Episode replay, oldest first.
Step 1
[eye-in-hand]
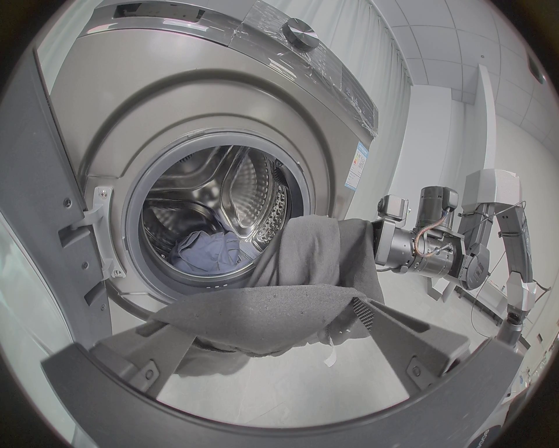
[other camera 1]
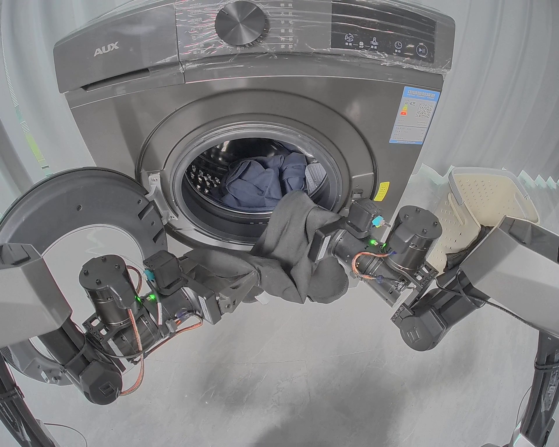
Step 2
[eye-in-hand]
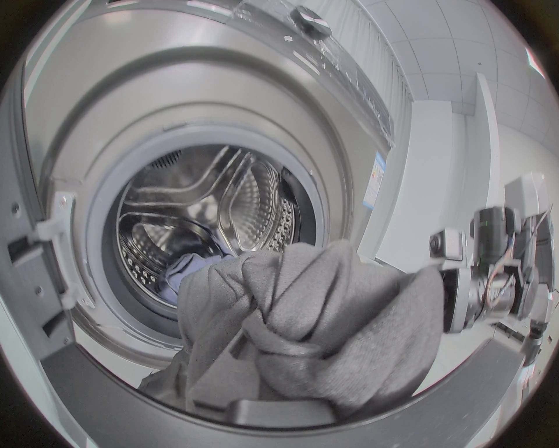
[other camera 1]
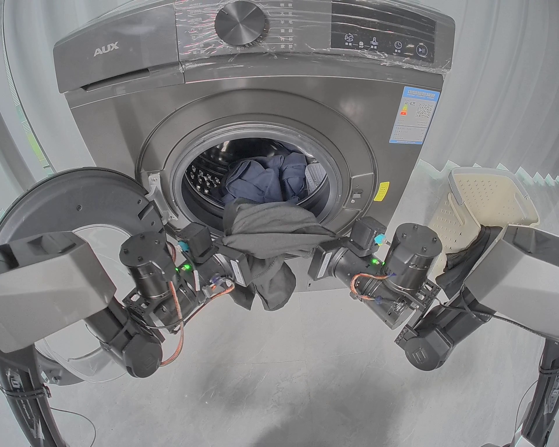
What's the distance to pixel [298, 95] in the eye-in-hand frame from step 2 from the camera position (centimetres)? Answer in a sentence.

It's 14.1 centimetres away.

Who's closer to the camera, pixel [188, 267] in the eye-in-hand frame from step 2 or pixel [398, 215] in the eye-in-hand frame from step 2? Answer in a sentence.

The closer one is pixel [188, 267] in the eye-in-hand frame from step 2.

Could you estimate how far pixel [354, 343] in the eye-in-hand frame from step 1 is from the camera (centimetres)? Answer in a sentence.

That's 53.6 centimetres.

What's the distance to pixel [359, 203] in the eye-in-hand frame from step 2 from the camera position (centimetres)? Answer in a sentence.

It's about 26.5 centimetres away.

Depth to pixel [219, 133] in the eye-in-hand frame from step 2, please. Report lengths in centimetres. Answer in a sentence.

The camera is 11.7 centimetres from pixel [219, 133] in the eye-in-hand frame from step 2.

